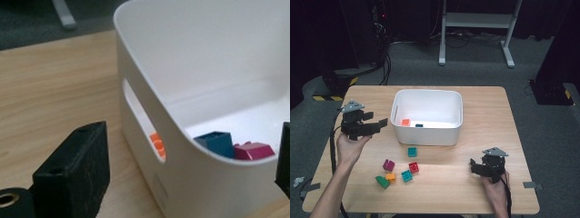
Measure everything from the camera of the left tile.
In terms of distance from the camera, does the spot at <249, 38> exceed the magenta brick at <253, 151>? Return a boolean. True
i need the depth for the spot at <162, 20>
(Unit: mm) Somewhere near 276 mm.
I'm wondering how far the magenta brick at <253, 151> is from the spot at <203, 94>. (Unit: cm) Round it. Around 12 cm.
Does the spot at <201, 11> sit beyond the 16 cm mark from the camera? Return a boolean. True
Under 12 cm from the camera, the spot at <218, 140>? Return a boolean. False
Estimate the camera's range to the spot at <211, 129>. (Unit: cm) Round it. Depth: 34 cm.
